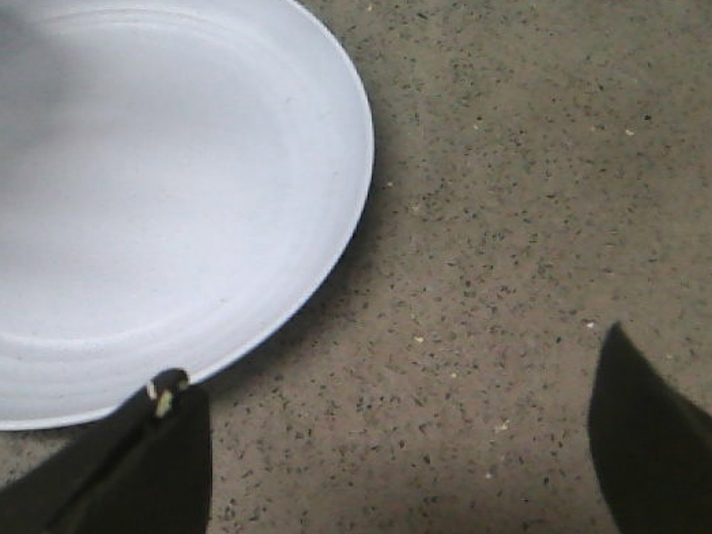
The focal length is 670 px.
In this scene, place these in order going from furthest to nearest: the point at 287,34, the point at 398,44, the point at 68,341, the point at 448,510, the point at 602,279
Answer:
1. the point at 398,44
2. the point at 287,34
3. the point at 602,279
4. the point at 68,341
5. the point at 448,510

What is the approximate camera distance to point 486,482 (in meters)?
0.235

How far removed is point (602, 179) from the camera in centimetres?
29.9

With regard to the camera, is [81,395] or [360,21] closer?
[81,395]

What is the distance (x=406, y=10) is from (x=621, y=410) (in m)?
0.295

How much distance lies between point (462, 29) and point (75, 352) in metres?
0.239

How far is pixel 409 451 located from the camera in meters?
0.239

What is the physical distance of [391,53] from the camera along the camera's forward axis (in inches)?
13.15

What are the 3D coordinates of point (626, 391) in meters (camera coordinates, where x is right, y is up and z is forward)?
(0.040, -0.018, 0.099)

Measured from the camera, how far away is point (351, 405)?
0.811 feet

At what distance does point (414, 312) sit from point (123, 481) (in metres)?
0.186

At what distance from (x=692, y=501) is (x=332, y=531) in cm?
16.4

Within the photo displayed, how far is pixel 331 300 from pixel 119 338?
79 mm

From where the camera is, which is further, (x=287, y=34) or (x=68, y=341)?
(x=287, y=34)

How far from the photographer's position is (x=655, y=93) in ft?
1.069

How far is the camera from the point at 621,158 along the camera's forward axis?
305mm

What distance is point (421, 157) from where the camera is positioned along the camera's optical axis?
303mm

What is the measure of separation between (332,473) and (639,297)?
0.460 ft

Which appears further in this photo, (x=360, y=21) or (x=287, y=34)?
(x=360, y=21)

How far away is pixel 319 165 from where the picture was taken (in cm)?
28.3

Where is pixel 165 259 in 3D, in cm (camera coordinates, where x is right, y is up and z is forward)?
(-7.5, 0.3, 26.9)

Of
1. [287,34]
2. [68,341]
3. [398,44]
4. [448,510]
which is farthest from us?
[398,44]

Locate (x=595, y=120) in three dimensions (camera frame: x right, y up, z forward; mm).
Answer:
(115, 70, 316)
